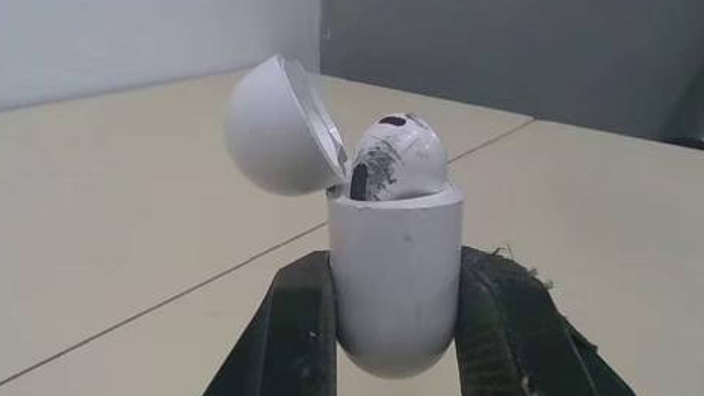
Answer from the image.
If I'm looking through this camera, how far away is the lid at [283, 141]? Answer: About 0.081m
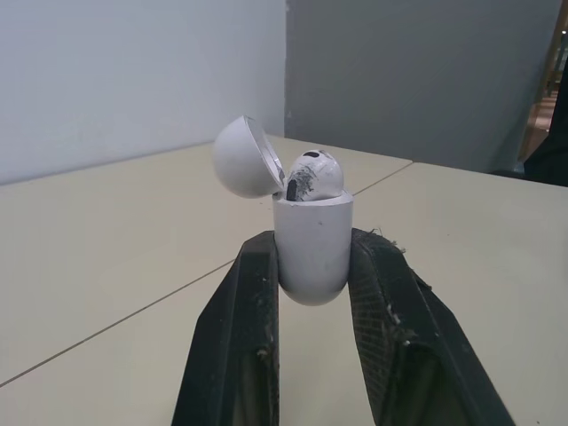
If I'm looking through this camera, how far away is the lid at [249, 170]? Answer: About 0.080m
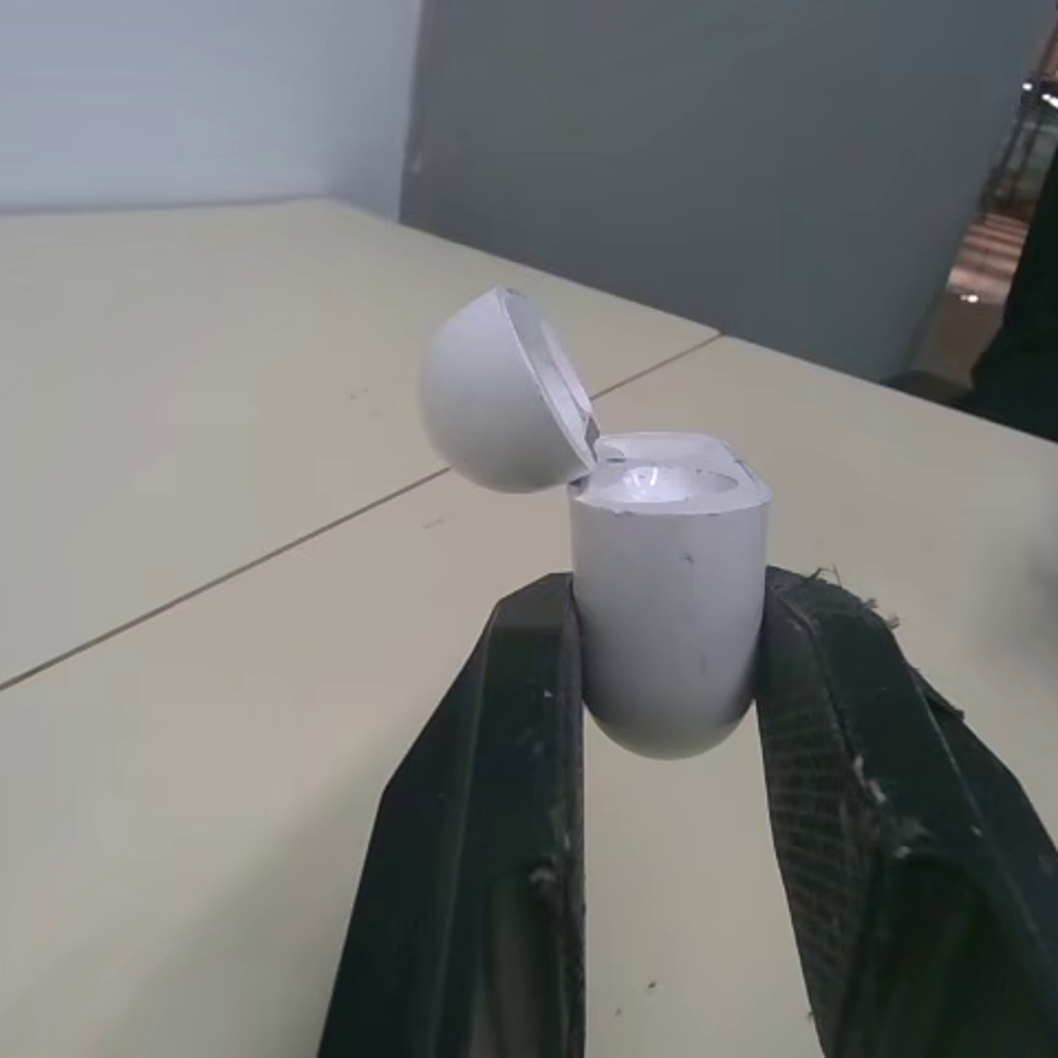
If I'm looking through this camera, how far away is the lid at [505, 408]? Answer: About 0.088m
